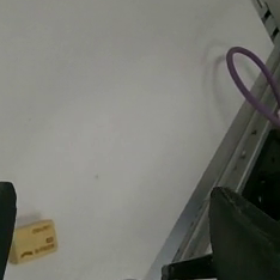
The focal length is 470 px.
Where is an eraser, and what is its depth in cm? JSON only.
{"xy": [34, 242], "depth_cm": 30.5}
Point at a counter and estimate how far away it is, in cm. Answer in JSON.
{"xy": [49, 61], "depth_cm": 35.4}
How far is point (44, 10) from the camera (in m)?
0.359
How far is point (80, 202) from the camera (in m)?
0.353
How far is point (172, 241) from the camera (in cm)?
42.3
